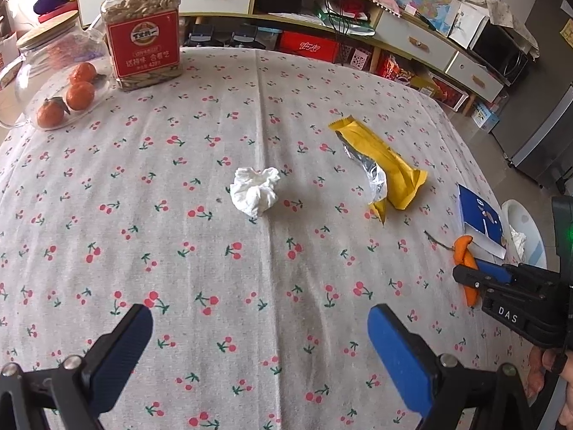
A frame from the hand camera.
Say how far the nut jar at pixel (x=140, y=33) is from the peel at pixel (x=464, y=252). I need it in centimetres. 41.7 centimetres.
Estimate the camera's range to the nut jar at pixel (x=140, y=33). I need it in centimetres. 19.9 centimetres.
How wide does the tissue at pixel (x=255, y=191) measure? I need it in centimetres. 3.5 centimetres.
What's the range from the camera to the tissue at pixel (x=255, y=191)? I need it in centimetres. 19.0 centimetres.
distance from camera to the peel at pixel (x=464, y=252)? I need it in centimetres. 20.1 centimetres.
